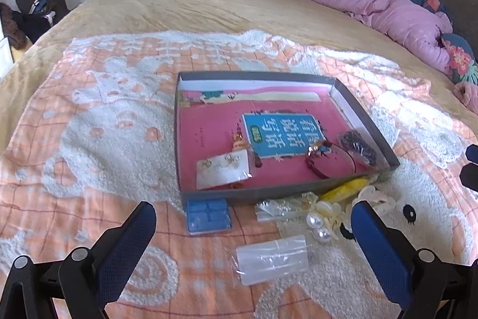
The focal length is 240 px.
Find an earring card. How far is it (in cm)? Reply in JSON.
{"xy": [221, 169], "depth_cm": 26.9}
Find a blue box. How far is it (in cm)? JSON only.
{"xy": [208, 217], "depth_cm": 22.1}
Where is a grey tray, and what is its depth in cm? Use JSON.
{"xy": [279, 193], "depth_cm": 25.5}
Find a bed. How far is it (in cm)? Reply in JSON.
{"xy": [214, 8], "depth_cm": 83.3}
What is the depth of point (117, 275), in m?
0.067
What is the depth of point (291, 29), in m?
0.751
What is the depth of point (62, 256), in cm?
16.8
